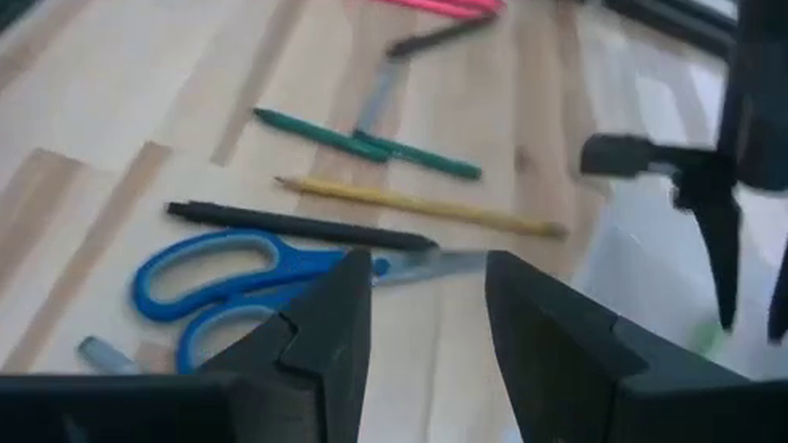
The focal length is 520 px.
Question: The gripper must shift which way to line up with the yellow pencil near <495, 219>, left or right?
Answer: To center on the yellow pencil near <495, 219>, the arm must translate right.

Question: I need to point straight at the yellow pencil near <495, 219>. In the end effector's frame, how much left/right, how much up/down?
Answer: To line the gripper up with the yellow pencil near <495, 219> in its own frame, it should move 6.1cm right and 8.1cm down.

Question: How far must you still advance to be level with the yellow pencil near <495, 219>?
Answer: Moving straight along its axis, the tool tip reaches the level of the yellow pencil near <495, 219> after 20.0cm.

